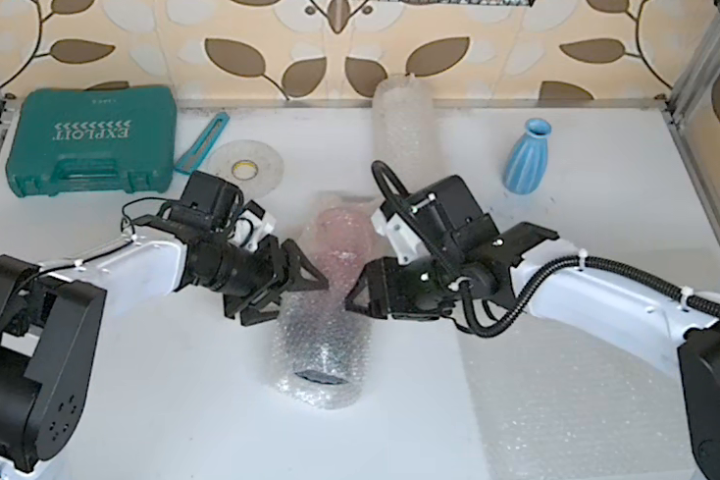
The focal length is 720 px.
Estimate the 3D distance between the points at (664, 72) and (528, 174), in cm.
36.5
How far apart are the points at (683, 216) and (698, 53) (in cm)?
27.7
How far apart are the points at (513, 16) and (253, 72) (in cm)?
42.7
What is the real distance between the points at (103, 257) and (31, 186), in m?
0.521
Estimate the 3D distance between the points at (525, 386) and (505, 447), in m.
0.087
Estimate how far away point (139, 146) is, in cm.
112.2
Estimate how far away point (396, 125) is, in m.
1.107
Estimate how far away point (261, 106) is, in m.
1.230
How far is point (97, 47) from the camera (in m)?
1.182
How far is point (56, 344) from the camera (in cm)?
50.7
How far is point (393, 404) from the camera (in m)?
0.899
